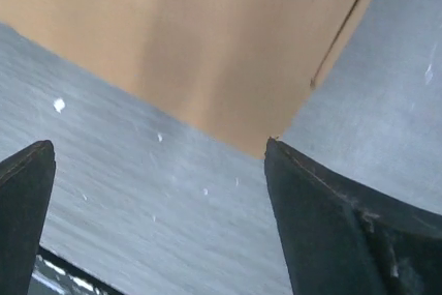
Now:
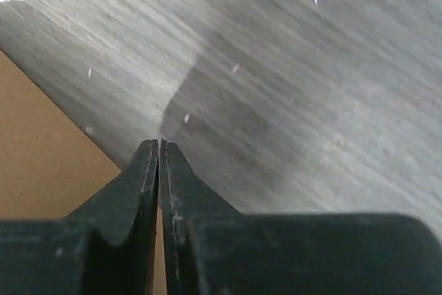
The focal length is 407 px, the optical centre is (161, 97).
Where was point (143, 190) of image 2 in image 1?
on the gripper
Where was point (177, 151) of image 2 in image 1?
on the gripper
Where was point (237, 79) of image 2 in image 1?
out of view
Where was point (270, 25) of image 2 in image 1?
out of view
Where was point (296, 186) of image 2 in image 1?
out of view
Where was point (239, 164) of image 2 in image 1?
out of view
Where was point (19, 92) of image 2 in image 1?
out of view
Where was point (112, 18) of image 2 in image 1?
out of view
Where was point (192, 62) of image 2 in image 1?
out of view
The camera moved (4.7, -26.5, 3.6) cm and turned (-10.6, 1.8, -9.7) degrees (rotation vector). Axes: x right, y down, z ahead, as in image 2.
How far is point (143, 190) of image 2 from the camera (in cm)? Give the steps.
Same point in image 1: it moves with the camera, so can't triangulate
Estimated depth ≈ 9.6 cm
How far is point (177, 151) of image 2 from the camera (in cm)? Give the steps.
Same point in image 1: it moves with the camera, so can't triangulate
Estimated depth ≈ 12.8 cm
